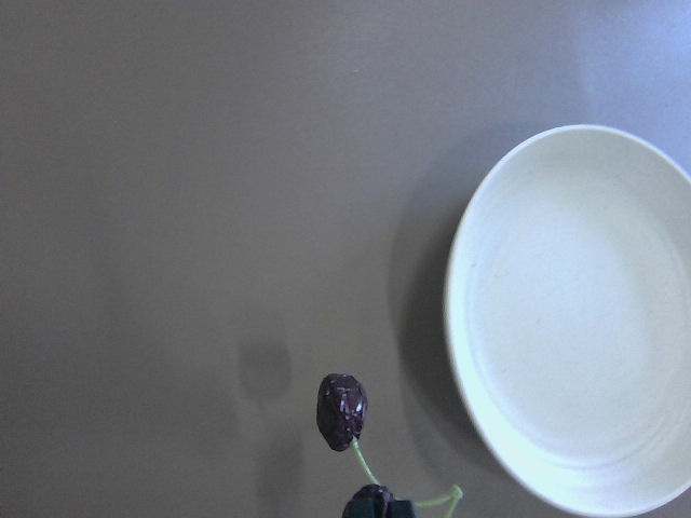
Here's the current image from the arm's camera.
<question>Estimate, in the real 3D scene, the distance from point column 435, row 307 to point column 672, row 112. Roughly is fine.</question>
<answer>About 9 in.</answer>
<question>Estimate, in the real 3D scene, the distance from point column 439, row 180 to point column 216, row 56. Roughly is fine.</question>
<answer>About 5 in.</answer>
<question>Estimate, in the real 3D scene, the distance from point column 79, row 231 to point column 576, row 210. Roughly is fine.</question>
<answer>About 10 in.</answer>
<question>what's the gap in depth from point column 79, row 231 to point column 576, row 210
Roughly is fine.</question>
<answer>About 3 in.</answer>
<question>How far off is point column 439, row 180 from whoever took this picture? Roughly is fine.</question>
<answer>About 11 in.</answer>
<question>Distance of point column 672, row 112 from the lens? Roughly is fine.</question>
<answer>About 13 in.</answer>
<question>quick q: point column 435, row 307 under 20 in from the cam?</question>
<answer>Yes.</answer>
